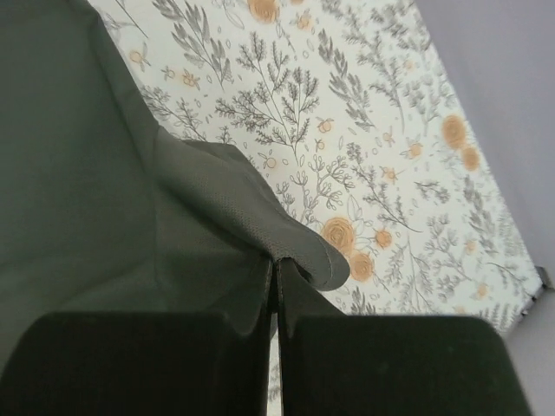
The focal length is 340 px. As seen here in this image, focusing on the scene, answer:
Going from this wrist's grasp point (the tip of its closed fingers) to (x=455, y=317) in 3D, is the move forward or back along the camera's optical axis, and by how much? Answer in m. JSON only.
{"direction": "back", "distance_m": 0.116}

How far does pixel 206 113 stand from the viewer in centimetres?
27.9

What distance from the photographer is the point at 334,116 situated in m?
0.330

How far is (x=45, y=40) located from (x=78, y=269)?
15.5 cm

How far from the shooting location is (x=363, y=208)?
1.123ft

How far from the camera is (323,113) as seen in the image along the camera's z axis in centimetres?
32.5

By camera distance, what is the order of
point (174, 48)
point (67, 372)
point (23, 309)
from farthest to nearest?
point (174, 48), point (23, 309), point (67, 372)

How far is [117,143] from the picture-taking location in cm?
23.1

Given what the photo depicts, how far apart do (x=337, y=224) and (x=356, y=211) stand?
2.6 cm

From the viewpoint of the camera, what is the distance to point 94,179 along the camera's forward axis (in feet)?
0.736

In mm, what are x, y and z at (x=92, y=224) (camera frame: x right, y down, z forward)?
(-121, 9, 220)

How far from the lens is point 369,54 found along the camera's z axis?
0.350 metres

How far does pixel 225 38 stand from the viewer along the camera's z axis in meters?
0.287

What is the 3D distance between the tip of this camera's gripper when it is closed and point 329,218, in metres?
0.184

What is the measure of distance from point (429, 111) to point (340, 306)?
240 millimetres

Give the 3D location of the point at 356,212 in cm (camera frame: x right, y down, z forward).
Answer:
(7.8, 0.1, 33.9)

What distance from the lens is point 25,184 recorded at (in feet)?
0.702

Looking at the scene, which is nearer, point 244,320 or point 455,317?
point 455,317

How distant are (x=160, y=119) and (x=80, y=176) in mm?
75

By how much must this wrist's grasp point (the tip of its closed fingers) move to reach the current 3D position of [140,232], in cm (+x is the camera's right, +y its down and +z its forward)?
(-8.8, -0.5, 7.3)

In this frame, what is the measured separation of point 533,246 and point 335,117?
0.350m

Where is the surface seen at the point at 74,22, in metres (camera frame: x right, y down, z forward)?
(-0.142, -0.132, 0.234)

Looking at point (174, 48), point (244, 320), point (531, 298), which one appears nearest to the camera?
point (244, 320)

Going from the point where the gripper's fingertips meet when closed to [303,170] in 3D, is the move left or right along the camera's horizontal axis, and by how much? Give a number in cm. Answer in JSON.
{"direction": "right", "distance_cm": 2.5}

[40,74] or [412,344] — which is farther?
[40,74]

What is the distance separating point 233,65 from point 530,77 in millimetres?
313
